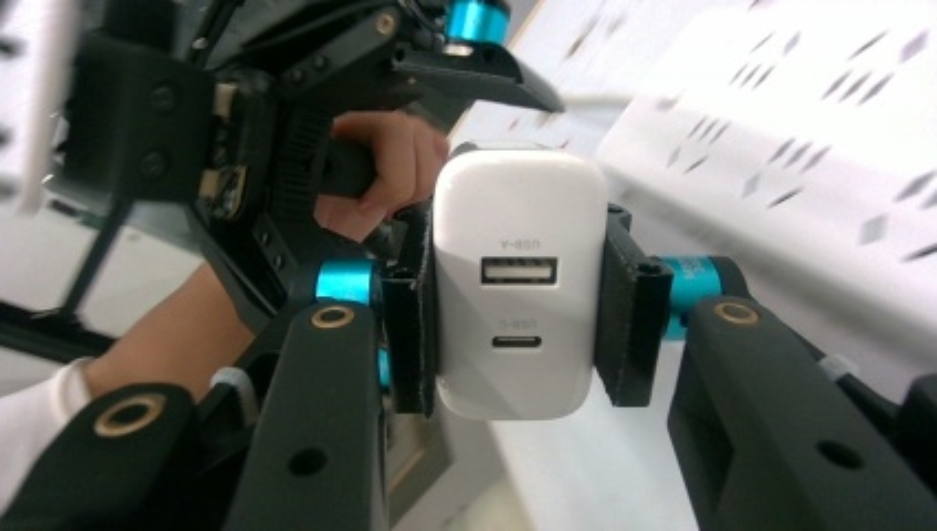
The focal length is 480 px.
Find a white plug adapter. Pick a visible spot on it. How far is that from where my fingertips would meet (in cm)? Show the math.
Where the fingertips would meet: at (505, 293), depth ≈ 11.2 cm
White plug adapter: at (518, 204), depth ≈ 8.7 cm
Forward = object depth - fingertip depth = 8.7 - 11.2 = -2.5 cm
Right of the fingertips ≈ 0.0 cm
Down from the fingertips ≈ -1.7 cm
Distance = √(forward² + right² + down²) = √((-2.5)² + 0.0² + (-1.7)²) = 3.0 cm
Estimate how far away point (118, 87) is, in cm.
12.9
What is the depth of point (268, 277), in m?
0.155
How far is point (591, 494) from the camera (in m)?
0.194
